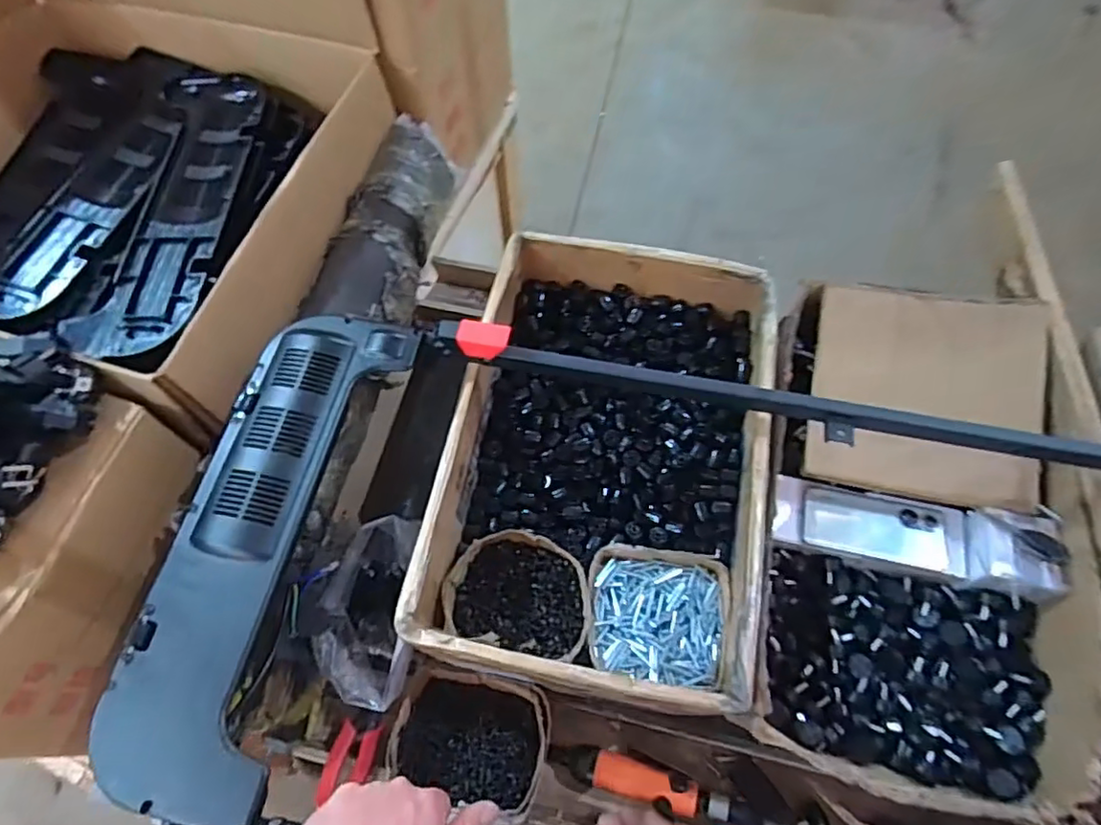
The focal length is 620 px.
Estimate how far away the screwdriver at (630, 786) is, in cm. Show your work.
Edges: (551, 750), (733, 818)
True size parallel to the image plane: about 21.5 cm
Apparent size = sqrt((733 - 551)^2 + (818 - 750)^2) = 194 px
Distance = focal length * true size / apparent size = 620 * 21.5 / 194 = 68.7 cm
